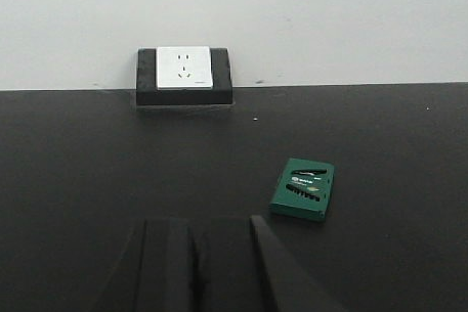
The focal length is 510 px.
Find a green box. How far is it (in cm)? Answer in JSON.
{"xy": [305, 190], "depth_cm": 49.8}
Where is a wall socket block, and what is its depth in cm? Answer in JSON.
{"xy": [181, 73], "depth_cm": 77.2}
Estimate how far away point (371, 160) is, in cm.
58.8
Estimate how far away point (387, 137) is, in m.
0.647
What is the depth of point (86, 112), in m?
0.739
